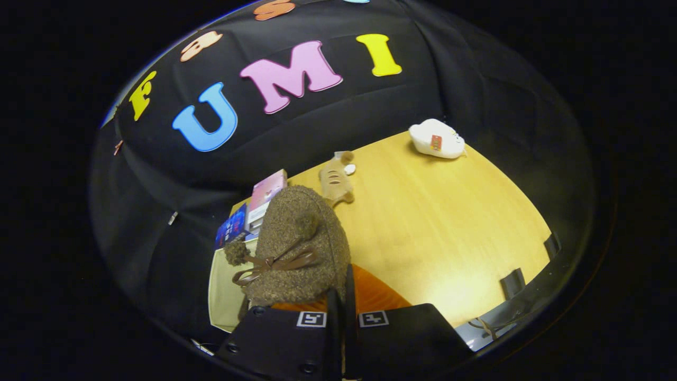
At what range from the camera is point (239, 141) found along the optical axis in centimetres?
63.9

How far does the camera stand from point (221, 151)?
64.1cm

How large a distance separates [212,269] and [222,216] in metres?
0.756

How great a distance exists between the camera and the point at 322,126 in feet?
2.302

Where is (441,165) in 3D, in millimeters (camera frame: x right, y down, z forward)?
(328, -123, 506)

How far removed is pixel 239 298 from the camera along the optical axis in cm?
33.3

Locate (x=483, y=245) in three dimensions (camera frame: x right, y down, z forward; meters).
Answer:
(0.314, 0.123, 0.278)

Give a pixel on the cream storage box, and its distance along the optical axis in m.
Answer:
(224, 286), 0.314 m

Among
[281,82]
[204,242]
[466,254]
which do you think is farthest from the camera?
[204,242]

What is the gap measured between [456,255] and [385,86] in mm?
794

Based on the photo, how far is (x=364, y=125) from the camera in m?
0.740

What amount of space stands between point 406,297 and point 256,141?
829 millimetres

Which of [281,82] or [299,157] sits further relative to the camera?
[299,157]

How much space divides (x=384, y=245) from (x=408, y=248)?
0.059 m

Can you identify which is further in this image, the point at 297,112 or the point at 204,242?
the point at 204,242

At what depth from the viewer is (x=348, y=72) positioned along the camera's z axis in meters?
0.541

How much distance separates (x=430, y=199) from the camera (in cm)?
43.7

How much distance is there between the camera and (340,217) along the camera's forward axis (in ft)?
1.684
